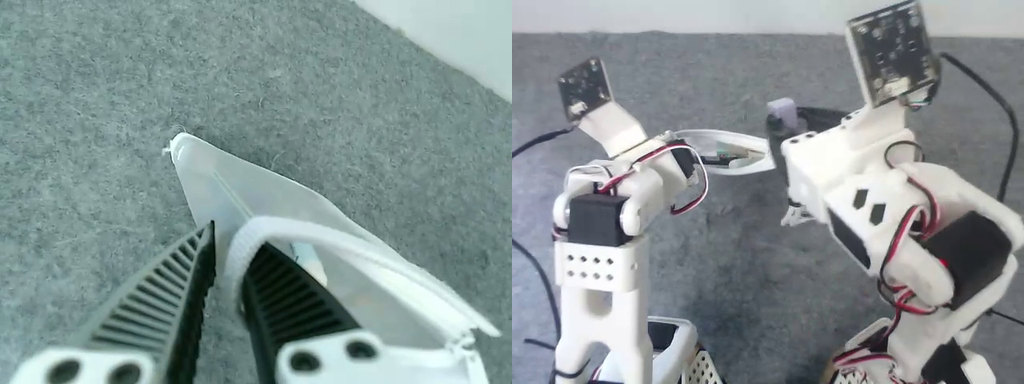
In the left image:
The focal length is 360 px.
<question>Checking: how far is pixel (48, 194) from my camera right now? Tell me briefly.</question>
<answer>Around 26.0 centimeters.</answer>
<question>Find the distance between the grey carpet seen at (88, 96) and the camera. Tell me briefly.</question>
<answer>Roughly 28.1 centimeters.</answer>
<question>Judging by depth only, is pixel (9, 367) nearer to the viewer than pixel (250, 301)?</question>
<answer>No</answer>
